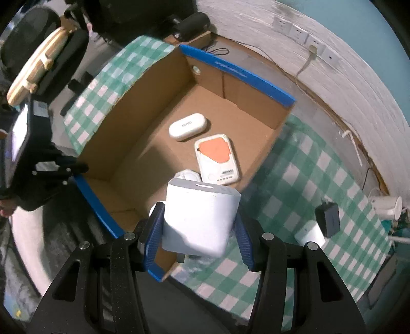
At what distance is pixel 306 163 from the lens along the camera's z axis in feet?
0.852

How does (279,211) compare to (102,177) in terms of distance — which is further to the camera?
(102,177)

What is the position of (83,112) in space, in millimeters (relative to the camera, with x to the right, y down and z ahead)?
(-355, -164, 368)

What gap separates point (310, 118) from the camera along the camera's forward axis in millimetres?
649

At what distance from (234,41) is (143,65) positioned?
0.701 metres

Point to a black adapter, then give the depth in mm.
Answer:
[328, 218], 216 mm

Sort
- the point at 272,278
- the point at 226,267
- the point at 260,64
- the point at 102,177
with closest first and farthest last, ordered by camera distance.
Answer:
the point at 272,278 < the point at 226,267 < the point at 102,177 < the point at 260,64

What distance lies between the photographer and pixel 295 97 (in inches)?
26.51

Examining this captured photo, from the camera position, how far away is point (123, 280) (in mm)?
45

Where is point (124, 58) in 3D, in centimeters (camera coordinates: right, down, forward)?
(-23.9, -34.3, 37.6)

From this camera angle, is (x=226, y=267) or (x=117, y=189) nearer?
(x=226, y=267)

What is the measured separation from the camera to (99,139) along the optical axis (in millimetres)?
230

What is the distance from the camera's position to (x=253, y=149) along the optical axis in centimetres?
28.8

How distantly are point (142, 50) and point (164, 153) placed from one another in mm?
356

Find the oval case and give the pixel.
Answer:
[187, 126]

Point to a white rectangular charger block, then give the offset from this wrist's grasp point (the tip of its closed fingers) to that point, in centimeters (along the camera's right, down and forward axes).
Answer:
(200, 218), offset (-0.1, -0.4, -3.5)

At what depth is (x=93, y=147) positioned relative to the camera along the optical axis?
227 mm

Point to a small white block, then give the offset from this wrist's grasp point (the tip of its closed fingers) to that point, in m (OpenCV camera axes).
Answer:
[310,232], offset (0.208, 0.088, 0.096)

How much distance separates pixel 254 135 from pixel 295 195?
0.141 meters

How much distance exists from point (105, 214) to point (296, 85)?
0.983 metres

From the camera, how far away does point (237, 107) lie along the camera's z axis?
0.306 metres
